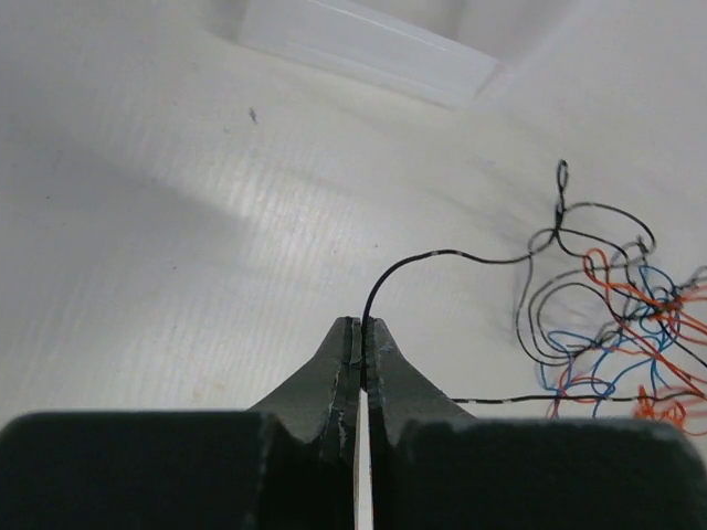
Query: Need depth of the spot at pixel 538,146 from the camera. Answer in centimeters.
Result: 27.7
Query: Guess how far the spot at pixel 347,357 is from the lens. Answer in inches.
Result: 4.2
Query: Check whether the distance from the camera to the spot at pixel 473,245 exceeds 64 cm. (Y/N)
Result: N.
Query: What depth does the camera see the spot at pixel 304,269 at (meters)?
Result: 0.238
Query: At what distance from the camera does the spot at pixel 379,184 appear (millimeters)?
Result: 243
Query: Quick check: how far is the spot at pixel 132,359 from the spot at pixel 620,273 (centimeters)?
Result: 31.6
